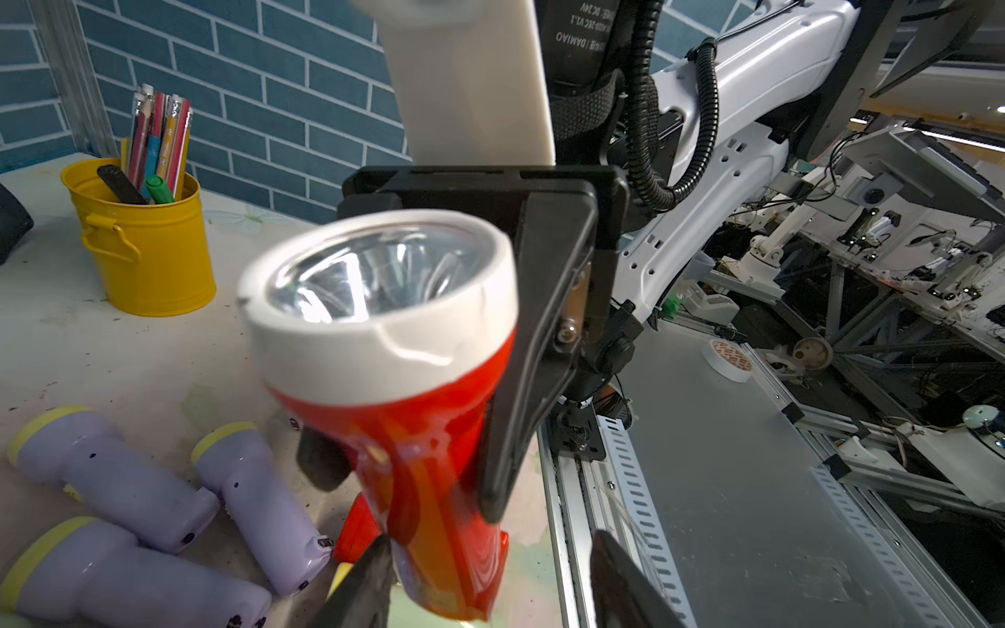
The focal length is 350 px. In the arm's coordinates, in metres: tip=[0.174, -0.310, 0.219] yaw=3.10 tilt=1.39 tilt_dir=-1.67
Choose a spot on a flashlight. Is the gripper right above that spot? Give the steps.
Flashlight: at (127, 476)
Where the gripper would land: (491, 535)
Gap right in the image ≈ -0.194 m
Gap up in the image ≈ 0.084 m
Image right, in the arm's axes = (cos(yaw), sin(yaw)) = (cos(3.10), sin(3.10)) = (-0.999, 0.042)
Image up, in the arm's axes = (-sin(yaw), cos(yaw)) = (-0.042, -0.999)
Move = gap right × image right + gap up × image up = -0.194 × (-0.999, 0.042) + 0.084 × (-0.042, -0.999) = (0.190, -0.092) m
New position = tip + move = (0.174, -0.310) + (0.190, -0.092) = (0.364, -0.402) m
Distance to move = √(0.190² + (-0.092)²) = 0.211 m
Lined up (within 0.02 m)? 0.211 ≥ 0.02, so no
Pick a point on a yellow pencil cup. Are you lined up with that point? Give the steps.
Yellow pencil cup: at (148, 245)
Where the gripper would land: (491, 535)
Gap right in the image ≈ -0.288 m
Gap up in the image ≈ 0.256 m
Image right, in the arm's axes = (cos(yaw), sin(yaw)) = (cos(3.10), sin(3.10)) = (-0.999, 0.042)
Image up, in the arm's axes = (-sin(yaw), cos(yaw)) = (-0.042, -0.999)
Move = gap right × image right + gap up × image up = -0.288 × (-0.999, 0.042) + 0.256 × (-0.042, -0.999) = (0.277, -0.268) m
New position = tip + move = (0.174, -0.310) + (0.277, -0.268) = (0.451, -0.578) m
Distance to move = √(0.277² + (-0.268)²) = 0.385 m
Lined up (within 0.02 m)? 0.385 ≥ 0.02, so no
